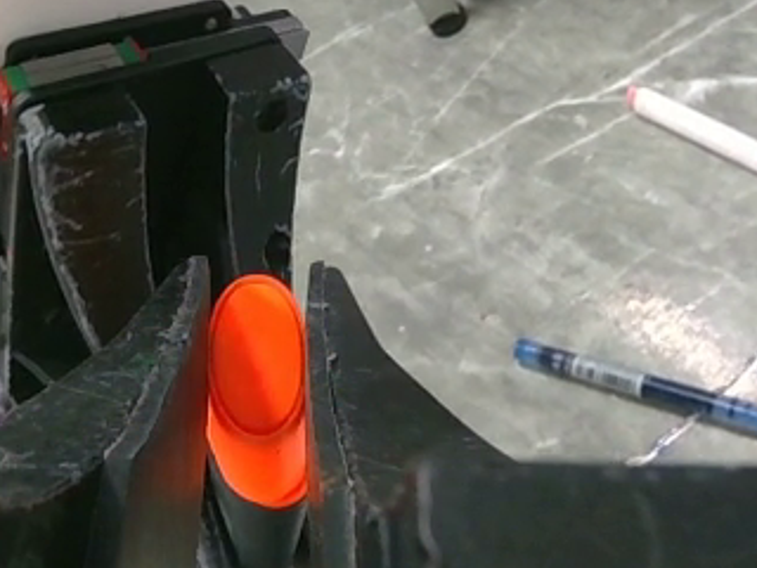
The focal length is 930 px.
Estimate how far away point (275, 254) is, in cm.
20.5
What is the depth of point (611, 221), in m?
0.426
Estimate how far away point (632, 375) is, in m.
0.375
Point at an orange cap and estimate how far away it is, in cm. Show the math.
Location: (259, 403)
Edges: (257, 275), (257, 502)
Size in pixels = 502 − 275 = 227 px
Physical size ≈ 3.4 cm
Depth = focal length × physical size / size in pixels = 930 × 3.4 / 227 = 13.9 cm
